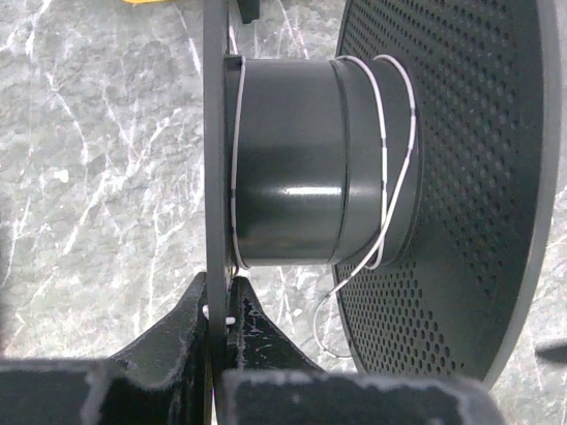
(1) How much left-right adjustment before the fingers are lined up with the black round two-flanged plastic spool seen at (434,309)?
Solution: 6.3 centimetres to the right
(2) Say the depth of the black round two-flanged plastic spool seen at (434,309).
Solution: 13.3 centimetres
